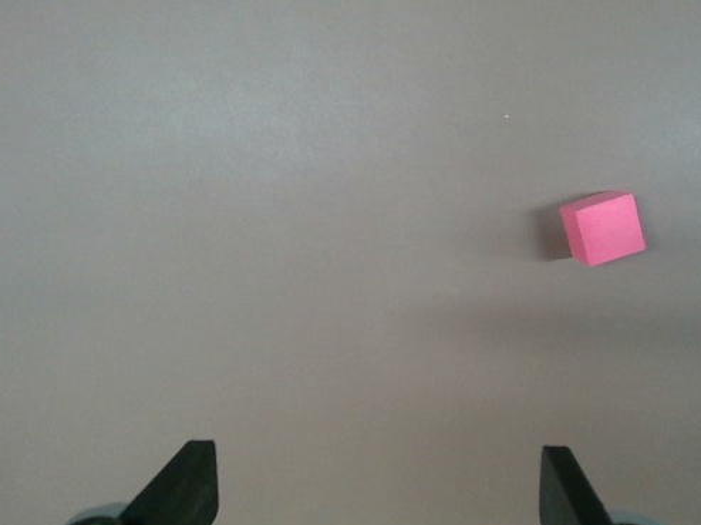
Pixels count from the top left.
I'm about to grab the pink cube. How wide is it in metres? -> around 0.071 meters
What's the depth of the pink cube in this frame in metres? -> around 0.548 meters
